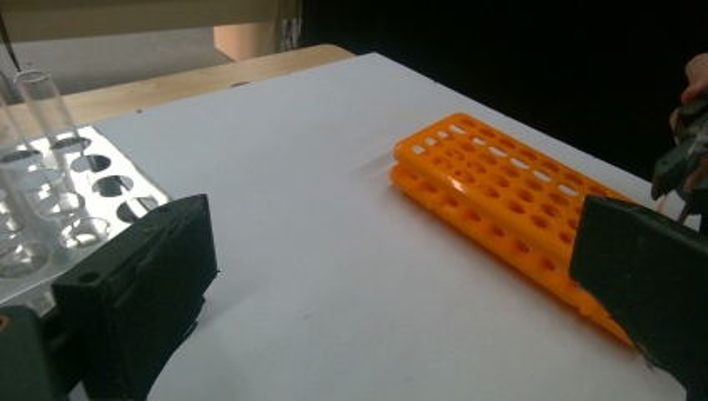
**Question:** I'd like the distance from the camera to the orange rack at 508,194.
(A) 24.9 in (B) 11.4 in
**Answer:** B

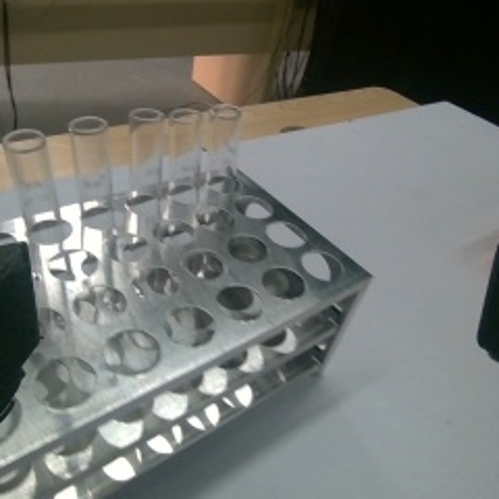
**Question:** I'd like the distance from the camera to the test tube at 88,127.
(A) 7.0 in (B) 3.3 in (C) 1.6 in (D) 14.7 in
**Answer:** A

